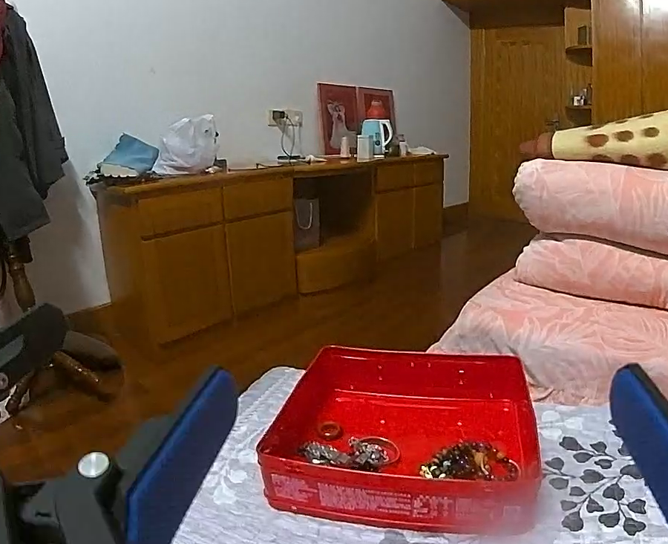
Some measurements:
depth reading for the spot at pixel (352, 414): 0.54 meters
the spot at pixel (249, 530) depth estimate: 0.36 meters
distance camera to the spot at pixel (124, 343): 1.84 meters
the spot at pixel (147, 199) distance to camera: 1.53 meters
